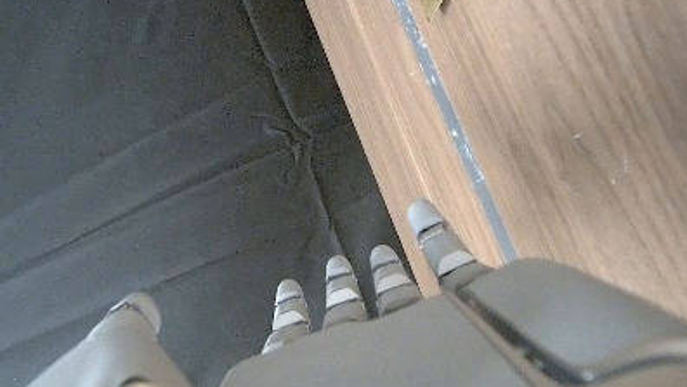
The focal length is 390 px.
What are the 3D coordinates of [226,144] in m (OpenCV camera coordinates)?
(-0.175, -0.065, 0.552)

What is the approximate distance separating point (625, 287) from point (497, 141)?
0.300 ft

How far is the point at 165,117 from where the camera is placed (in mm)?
547

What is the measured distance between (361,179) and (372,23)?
0.802ft

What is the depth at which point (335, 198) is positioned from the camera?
0.56 metres

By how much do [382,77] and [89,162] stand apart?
43.6cm

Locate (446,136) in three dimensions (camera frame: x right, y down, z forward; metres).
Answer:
(0.071, -0.037, 0.300)

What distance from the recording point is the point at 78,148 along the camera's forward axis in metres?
0.53

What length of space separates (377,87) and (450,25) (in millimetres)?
164

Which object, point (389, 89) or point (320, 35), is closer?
point (389, 89)

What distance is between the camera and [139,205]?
519 millimetres

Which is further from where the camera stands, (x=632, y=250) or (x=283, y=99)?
(x=283, y=99)

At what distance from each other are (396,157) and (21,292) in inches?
21.41

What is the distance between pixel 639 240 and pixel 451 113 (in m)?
0.14

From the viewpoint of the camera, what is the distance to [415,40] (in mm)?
295

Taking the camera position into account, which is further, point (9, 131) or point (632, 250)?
point (9, 131)

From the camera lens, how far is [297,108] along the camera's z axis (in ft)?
1.89

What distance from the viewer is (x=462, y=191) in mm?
305

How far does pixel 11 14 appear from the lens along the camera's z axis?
22.26 inches

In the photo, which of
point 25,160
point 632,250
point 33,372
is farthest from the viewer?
point 25,160

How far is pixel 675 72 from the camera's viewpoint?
0.456 ft

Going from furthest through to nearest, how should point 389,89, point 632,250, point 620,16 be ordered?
point 389,89
point 632,250
point 620,16

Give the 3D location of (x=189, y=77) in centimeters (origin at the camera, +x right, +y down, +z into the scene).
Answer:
(-23.3, -15.9, 56.3)
